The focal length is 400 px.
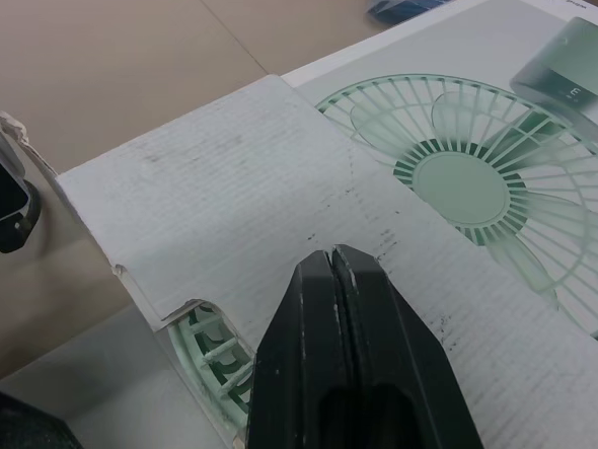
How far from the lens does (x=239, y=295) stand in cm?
10.0

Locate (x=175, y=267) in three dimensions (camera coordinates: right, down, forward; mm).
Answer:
(-32, 11, 105)

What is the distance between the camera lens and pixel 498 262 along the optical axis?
109 millimetres

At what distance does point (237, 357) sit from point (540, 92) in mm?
149

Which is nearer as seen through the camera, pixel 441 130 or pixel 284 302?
pixel 284 302

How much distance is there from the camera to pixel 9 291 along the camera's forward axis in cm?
18.6

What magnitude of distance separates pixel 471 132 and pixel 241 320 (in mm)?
102

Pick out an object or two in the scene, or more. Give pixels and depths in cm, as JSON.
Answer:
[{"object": "green fan", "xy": [212, 361], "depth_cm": 9.7}]

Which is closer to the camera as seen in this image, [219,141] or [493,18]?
[219,141]

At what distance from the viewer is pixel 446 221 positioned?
11.6 cm

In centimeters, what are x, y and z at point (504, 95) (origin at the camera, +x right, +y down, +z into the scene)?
(7.8, -4.9, 15.3)

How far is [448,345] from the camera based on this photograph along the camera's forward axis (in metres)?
0.094

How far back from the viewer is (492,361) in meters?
0.093

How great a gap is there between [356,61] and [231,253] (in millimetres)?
99

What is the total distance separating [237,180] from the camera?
122 millimetres

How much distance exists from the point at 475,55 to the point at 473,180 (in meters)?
0.074

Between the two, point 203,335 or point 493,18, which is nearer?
point 203,335

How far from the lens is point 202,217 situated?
0.374 ft
